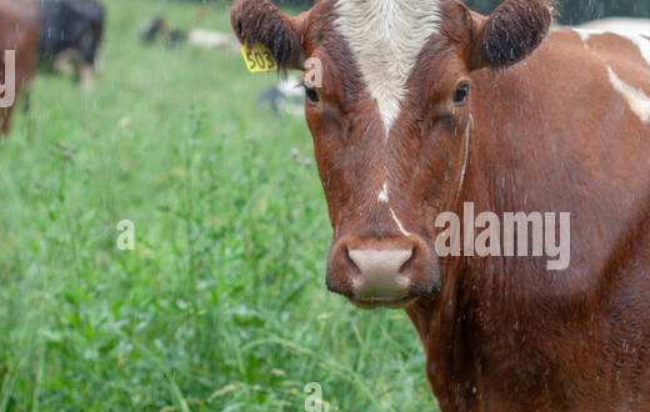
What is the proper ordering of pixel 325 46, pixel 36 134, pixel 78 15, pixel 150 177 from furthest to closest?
pixel 78 15 > pixel 36 134 > pixel 150 177 > pixel 325 46

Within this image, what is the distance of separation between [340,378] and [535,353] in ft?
5.70

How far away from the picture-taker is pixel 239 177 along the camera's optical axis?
18.1 feet

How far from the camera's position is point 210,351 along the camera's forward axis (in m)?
4.76

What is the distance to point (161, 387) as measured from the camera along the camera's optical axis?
4710mm

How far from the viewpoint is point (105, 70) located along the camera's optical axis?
17.8m

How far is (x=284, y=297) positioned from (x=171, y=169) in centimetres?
117

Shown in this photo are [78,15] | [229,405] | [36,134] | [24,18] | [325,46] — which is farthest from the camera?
[78,15]

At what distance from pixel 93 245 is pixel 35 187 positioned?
352 mm

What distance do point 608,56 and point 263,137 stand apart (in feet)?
16.0

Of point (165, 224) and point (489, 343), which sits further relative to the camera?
point (165, 224)

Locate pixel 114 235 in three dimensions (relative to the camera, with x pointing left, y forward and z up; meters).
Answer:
(0.94, 5.73, -0.14)

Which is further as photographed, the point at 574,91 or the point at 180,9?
the point at 180,9

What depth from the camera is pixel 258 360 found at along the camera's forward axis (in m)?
4.78

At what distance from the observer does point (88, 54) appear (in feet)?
59.8

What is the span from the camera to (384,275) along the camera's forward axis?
8.84 ft

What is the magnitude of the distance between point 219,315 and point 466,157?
1.83m

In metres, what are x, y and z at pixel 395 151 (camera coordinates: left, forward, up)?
(-0.17, 2.88, 0.13)

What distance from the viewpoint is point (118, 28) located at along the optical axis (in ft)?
70.2

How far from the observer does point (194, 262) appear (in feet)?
16.0

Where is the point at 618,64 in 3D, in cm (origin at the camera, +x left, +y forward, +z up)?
(-82, 338, 40)

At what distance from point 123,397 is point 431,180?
7.09 feet

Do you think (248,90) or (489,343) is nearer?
(489,343)
